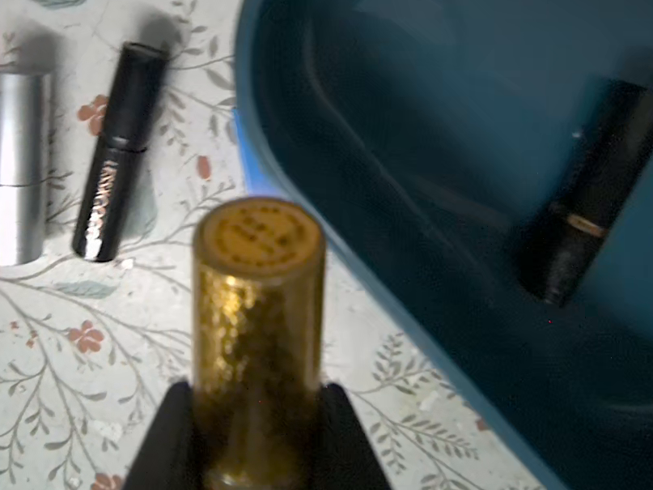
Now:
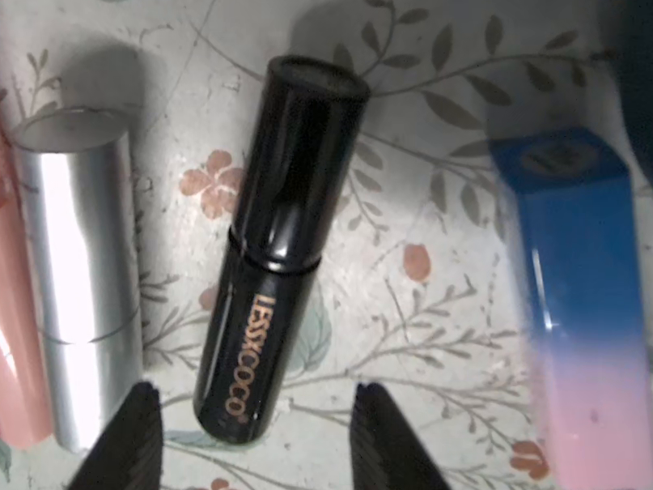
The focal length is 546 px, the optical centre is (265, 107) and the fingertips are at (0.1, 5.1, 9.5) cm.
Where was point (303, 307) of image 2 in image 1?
[136, 180]
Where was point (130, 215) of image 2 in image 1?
[47, 123]
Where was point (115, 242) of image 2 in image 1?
[35, 131]
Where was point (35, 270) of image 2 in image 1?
out of view
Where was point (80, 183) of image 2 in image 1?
[20, 91]
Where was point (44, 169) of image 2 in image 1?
[3, 81]
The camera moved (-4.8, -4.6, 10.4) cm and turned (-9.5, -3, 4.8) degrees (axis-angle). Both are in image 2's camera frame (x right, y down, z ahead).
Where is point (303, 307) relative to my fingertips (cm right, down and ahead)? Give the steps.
Same point in image 1: (136, 180)
Lens distortion: small
With the camera's turn undone = (136, 180) rotated by (9.5, 3, -4.8) degrees = (170, 98)
Parallax in y = 98 - 307 = -209 px
Pixels from centre = 98 - 107 = -9 px
Depth = (focal length * move down - pixels from centre * move ahead) / parallax = (546 * (-4.6) - (-9) * 10.4) / (-209) = (-2511.6 - (-93.6)) / (-209) = -2418 / (-209) = 11.6 cm
Right of the camera: about 0.8 cm
Down from the camera: about 4.0 cm
Offset = (right, down, depth) - fingertips = (0.8, 4.0, 11.6) - (0.1, 5.1, 9.5) = (0.7, -1.1, 2.1) cm
Between the fingers? no
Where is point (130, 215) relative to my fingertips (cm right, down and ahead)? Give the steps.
Same point in image 1: (47, 123)
Lens distortion: small
With the camera's turn undone = (47, 123) rotated by (9.5, 3, -4.8) degrees = (77, 50)
Parallax in y = 50 - 215 = -165 px
Pixels from centre = 50 - 107 = -57 px
Depth = (focal length * move down - pixels from centre * move ahead) / parallax = (546 * (-4.6) - (-57) * 10.4) / (-165) = (-2511.6 - (-592.8)) / (-165) = -1918.8 / (-165) = 11.6 cm
Right of the camera = (x - centre x) * depth / focal length = (130 - 265) * 11.6 / 546 = -2.9 cm
Down from the camera = (y - centre y) * depth / focal length = (215 - 107) * 11.6 / 546 = 2.3 cm
Offset = (right, down, depth) - fingertips = (-2.9, 2.3, 11.6) - (0.1, 5.1, 9.5) = (-3.0, -2.8, 2.1) cm
Between the fingers? no
